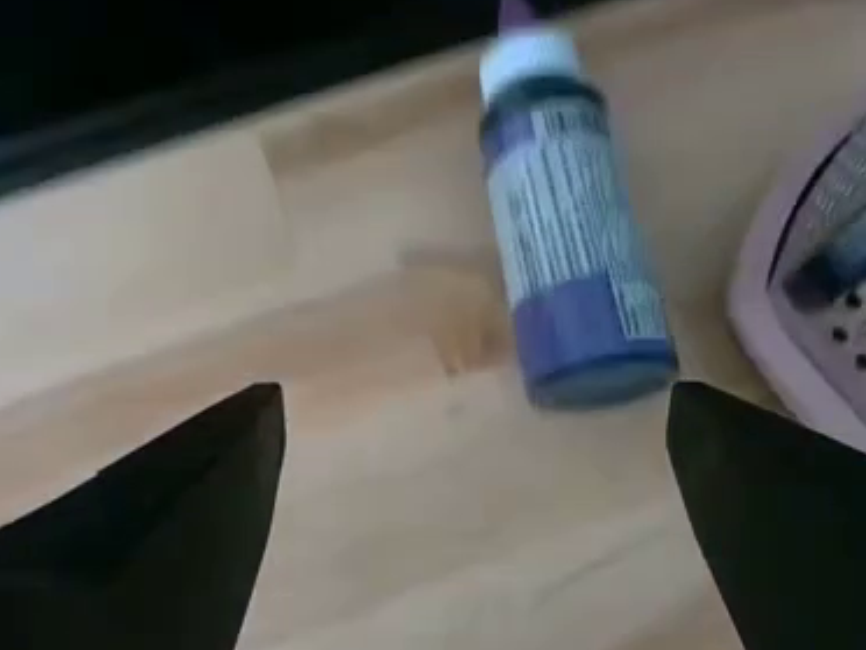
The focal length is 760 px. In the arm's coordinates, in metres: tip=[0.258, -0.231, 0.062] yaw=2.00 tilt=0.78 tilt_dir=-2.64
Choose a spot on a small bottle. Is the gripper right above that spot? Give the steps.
Small bottle: at (566, 234)
Where the gripper would land: (477, 494)
Error right in the picture ≈ 0.022 m
Error up in the picture ≈ 0.050 m
Picture right, in the arm's axes = (cos(yaw), sin(yaw)) = (cos(2.00), sin(2.00)) = (-0.416, 0.909)
Picture up, in the arm's axes = (-sin(yaw), cos(yaw)) = (-0.909, -0.416)
Move = error right × picture right + error up × picture up = 0.022 × (-0.416, 0.909) + 0.050 × (-0.909, -0.416) = (-0.055, -0.001) m
New position = tip + move = (0.258, -0.231) + (-0.055, -0.001) = (0.203, -0.232) m
Distance to move = √((-0.055)² + (-0.001)²) = 0.055 m
Lined up (within 0.02 m)? 0.055 ≥ 0.02, so no
